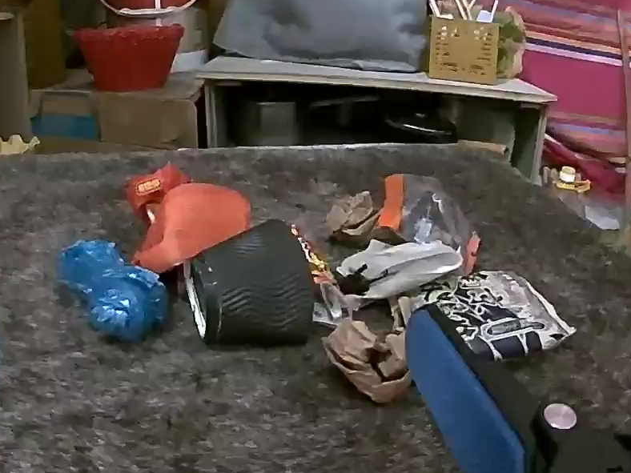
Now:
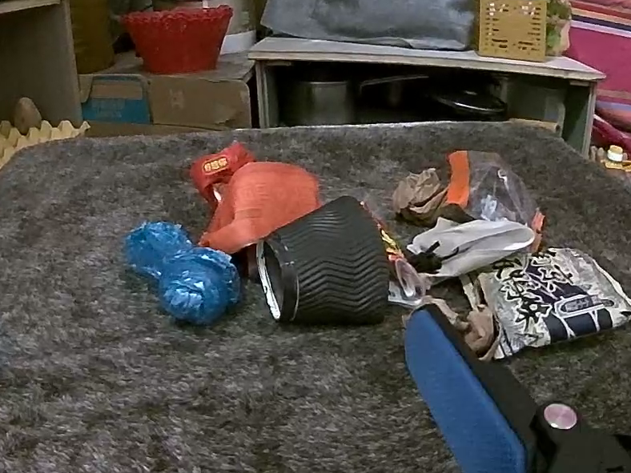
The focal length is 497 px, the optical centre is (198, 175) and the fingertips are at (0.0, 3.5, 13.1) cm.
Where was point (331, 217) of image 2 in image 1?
[256, 239]
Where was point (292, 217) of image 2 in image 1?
[219, 238]
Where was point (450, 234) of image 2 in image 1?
[379, 256]
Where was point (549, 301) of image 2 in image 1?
[476, 324]
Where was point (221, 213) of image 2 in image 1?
[153, 232]
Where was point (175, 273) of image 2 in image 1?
[103, 291]
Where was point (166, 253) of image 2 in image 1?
[97, 271]
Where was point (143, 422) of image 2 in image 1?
[68, 434]
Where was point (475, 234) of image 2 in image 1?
[403, 257]
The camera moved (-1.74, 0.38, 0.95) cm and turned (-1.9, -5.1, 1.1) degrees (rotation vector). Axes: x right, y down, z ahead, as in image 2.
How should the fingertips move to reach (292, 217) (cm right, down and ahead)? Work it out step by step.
Match in image 1: (219, 238)
Lens distortion: too large to triangulate
Estimated depth ≈ 35.8 cm
Right of the camera = (x − centre x) × depth ÷ focal length = (292 − 198) × 35.8 ÷ 497 = 6.8 cm
Down from the camera = (y − centre y) × depth ÷ focal length = (217 − 175) × 35.8 ÷ 497 = 3.0 cm
Offset = (right, down, depth) − fingertips = (6.8, 3.0, 35.8) − (0.0, 3.5, 13.1) = (6.8, -0.5, 22.7) cm
Would the fingertips close on that exact spot? no
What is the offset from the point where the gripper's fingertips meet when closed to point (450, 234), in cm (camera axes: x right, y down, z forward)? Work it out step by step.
Match in image 1: (379, 256)
Lens distortion: too large to triangulate
Estimated depth ≈ 31.5 cm
Right of the camera ≈ 17.7 cm
Down from the camera ≈ 4.1 cm
Offset = (right, down, depth) − fingertips = (17.7, 4.1, 31.5) − (0.0, 3.5, 13.1) = (17.7, 0.6, 18.4) cm
Would the fingertips close on that exact spot? no
